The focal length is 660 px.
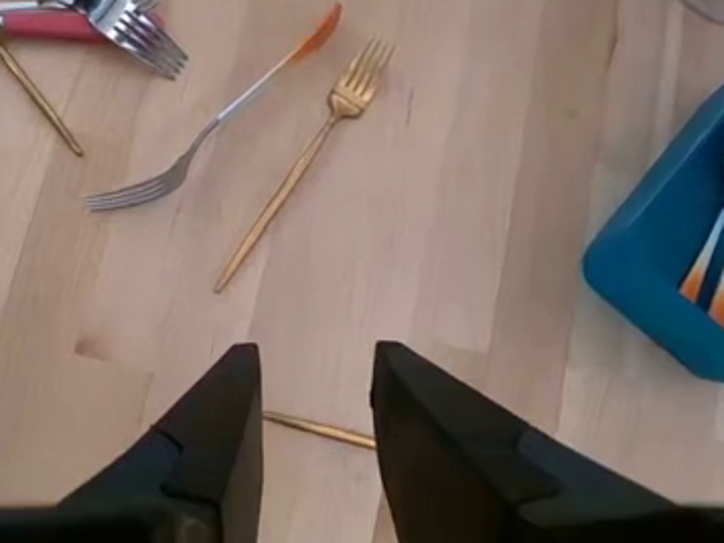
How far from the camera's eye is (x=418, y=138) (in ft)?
1.393

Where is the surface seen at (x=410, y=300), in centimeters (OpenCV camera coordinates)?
(2.7, 1.7, 40.1)

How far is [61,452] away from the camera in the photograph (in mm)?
340

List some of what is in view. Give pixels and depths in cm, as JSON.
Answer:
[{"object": "orange-handled fork", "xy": [181, 171], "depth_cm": 38.6}, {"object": "gold fork", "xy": [301, 169], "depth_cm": 40.1}, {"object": "thin gold utensil", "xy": [319, 430], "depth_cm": 37.1}]

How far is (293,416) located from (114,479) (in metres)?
0.318

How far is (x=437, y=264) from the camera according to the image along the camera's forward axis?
0.410 meters

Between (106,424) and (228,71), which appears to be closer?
(106,424)

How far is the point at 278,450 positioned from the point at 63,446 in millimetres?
120

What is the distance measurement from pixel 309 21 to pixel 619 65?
206mm

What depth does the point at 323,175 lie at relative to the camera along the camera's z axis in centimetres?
40.6

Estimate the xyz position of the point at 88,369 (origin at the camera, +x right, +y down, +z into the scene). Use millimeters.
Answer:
(-155, 56, 352)

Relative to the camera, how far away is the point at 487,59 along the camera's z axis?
44.6cm

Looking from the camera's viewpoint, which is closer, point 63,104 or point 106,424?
point 106,424

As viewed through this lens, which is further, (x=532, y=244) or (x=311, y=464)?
(x=532, y=244)

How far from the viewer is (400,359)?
10.0 centimetres

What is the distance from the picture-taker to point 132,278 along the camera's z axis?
14.48 inches

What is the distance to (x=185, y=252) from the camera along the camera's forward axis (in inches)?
14.87

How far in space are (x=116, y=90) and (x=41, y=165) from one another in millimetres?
66
